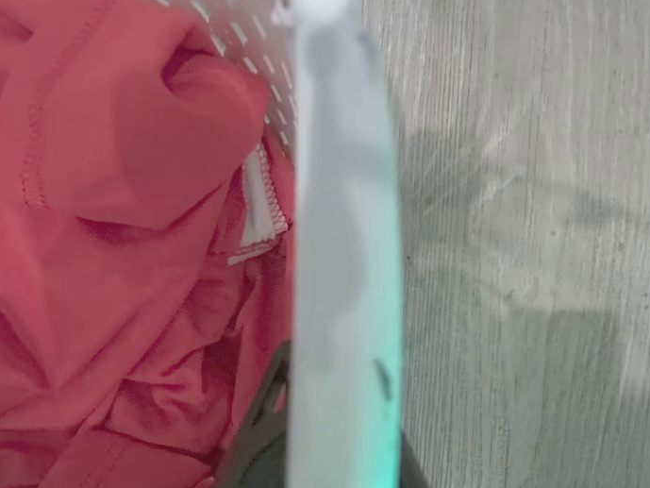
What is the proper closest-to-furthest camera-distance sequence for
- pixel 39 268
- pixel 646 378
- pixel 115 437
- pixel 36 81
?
pixel 36 81 → pixel 39 268 → pixel 115 437 → pixel 646 378

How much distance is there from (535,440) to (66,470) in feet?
0.642

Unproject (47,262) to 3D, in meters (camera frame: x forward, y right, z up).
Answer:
(0.146, -0.089, -0.006)

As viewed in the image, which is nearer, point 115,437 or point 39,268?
point 39,268

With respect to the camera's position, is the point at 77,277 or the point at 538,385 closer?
the point at 77,277

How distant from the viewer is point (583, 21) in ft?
0.688

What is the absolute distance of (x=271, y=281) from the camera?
18.1 cm

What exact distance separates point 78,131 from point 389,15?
0.504ft

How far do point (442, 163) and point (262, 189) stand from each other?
0.298ft

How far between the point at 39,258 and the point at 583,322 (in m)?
0.218

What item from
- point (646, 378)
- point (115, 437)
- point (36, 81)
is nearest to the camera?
point (36, 81)

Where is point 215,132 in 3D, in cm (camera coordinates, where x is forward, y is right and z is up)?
(13.8, -3.2, 3.3)

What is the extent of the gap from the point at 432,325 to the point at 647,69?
0.477ft

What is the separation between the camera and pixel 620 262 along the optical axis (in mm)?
206

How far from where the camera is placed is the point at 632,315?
0.672 feet

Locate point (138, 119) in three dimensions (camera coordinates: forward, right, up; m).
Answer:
(0.125, -0.050, 0.033)

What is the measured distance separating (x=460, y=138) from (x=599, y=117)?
60 millimetres

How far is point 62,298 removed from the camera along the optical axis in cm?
14.8

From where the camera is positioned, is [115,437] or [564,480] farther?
[564,480]

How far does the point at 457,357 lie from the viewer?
213mm

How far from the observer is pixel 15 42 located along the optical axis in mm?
142

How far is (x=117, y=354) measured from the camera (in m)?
0.161

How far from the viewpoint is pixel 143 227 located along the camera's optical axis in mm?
150
